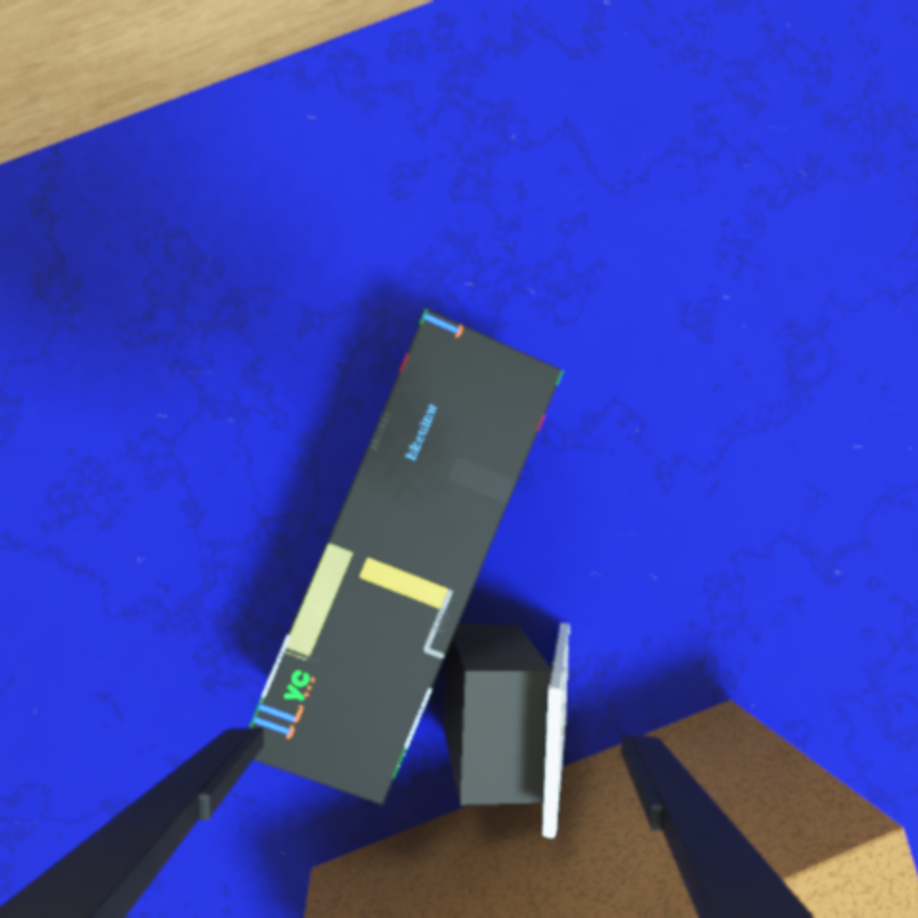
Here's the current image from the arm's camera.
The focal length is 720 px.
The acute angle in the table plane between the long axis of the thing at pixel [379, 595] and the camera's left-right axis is 67°.
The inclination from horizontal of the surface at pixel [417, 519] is 0°.
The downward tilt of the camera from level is 83°.
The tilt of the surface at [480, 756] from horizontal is 0°.
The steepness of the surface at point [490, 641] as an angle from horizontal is 90°.
